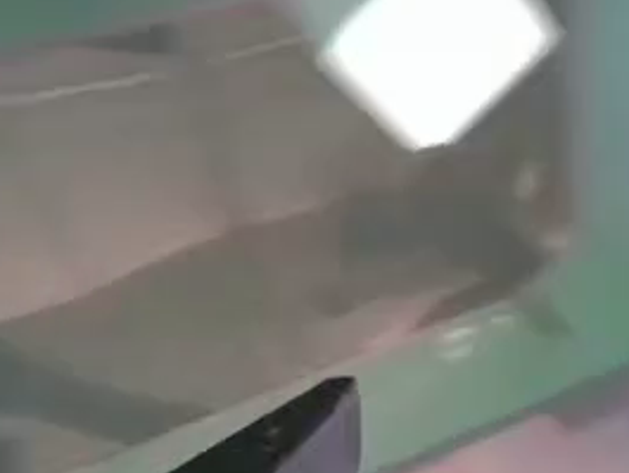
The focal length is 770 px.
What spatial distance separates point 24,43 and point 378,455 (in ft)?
0.568

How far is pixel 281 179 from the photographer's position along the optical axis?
19.4cm

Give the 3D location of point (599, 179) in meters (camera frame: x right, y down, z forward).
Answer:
(0.088, -0.018, 0.228)

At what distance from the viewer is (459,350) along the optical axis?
0.826 ft

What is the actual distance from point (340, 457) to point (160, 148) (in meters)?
0.101

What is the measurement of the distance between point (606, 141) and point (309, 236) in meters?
0.092

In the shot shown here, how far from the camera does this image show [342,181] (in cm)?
20.0

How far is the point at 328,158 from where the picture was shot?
0.636 feet

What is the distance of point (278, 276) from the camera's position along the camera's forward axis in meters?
0.210

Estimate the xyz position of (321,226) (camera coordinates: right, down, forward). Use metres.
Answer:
(0.003, -0.002, 0.206)

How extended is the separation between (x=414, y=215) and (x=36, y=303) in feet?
0.306

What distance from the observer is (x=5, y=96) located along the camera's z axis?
0.535 ft

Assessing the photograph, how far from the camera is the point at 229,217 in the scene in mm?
195

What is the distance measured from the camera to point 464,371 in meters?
0.259

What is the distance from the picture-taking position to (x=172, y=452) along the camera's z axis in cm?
21.8

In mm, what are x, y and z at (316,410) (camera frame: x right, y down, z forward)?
(1, 20, 91)

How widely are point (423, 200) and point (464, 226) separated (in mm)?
18
